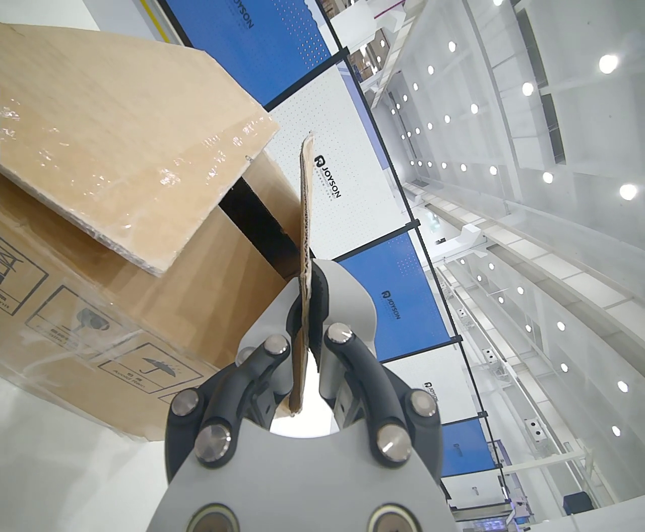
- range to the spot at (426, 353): 113.4in
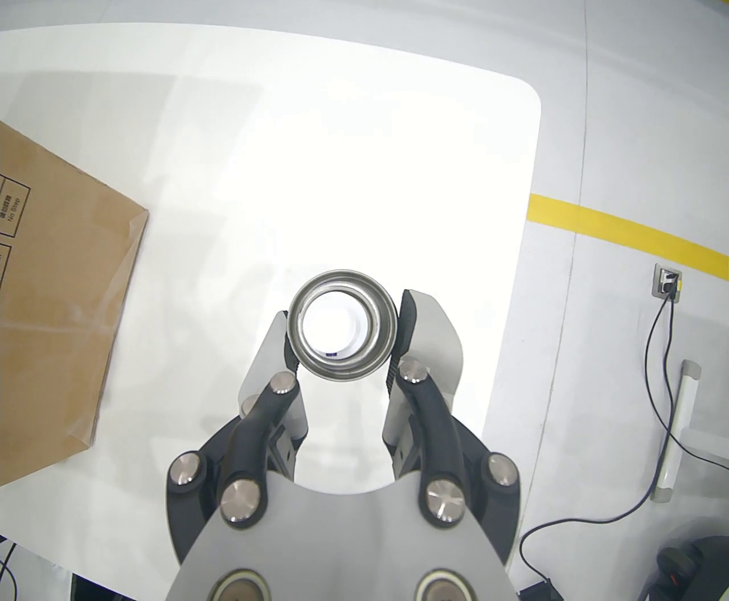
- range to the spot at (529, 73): 35.1in
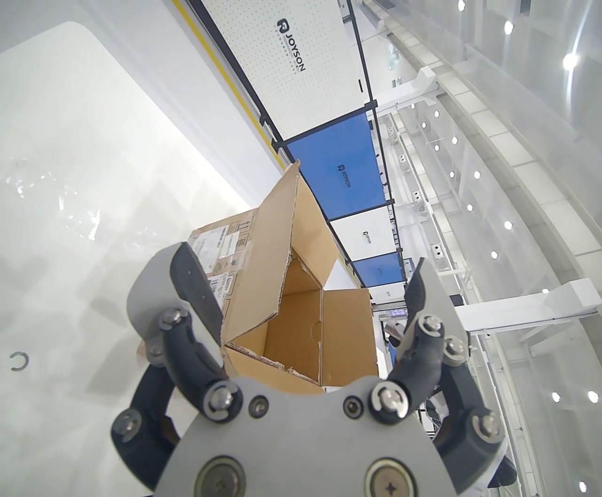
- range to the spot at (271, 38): 69.6in
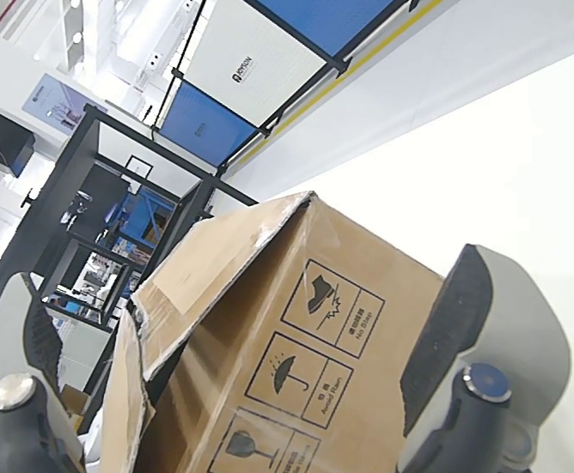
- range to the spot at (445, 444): 2.8in
